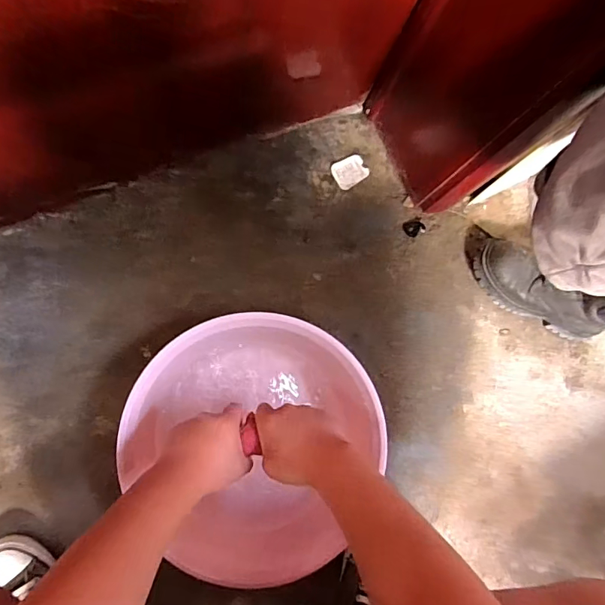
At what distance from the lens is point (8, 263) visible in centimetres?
69.0

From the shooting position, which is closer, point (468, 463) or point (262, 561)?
point (262, 561)

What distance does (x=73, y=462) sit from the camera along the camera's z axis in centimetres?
65.3

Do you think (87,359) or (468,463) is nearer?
(87,359)

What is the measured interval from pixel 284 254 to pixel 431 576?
54.5 cm

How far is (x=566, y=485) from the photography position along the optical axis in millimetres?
800

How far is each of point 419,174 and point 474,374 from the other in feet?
1.188

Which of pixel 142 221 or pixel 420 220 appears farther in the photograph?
pixel 420 220

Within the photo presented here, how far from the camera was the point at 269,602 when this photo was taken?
705 mm

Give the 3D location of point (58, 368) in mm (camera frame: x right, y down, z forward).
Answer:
(-385, 103, 684)

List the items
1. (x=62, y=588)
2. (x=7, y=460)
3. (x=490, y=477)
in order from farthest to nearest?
(x=490, y=477) > (x=7, y=460) > (x=62, y=588)

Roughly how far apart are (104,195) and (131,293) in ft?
0.536

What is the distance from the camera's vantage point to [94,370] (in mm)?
695

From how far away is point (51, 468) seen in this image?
25.45 inches

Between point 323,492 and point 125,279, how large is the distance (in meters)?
0.471

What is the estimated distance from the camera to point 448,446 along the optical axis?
778 mm

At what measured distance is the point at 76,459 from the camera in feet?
2.153

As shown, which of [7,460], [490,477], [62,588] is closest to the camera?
[62,588]

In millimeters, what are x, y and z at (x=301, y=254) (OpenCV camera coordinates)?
(-4, -81, 787)

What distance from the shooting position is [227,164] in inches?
30.95

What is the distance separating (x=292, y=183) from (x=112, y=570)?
0.644 m

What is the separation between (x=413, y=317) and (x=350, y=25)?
47.2cm

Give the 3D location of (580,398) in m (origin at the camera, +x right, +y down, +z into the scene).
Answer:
(0.492, 0.172, 0.828)
